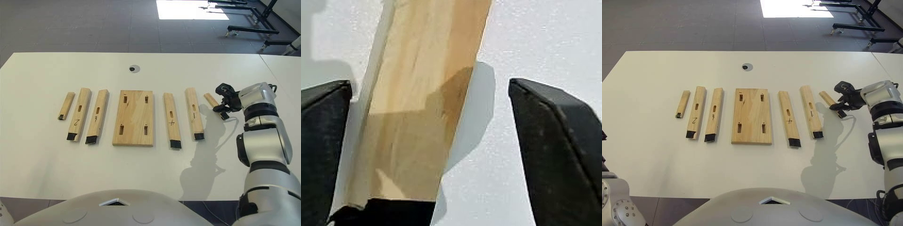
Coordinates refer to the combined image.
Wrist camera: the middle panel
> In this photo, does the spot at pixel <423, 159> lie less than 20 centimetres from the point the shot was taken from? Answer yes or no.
yes
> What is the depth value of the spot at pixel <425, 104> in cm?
10.0
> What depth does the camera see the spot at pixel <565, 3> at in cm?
11.9
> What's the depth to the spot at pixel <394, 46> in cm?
9.4
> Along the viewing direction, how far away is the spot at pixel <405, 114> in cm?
9.9
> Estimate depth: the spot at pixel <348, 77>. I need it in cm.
10.4
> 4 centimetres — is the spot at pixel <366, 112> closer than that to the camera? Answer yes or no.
no
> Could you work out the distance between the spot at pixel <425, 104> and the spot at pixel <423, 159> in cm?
1.7
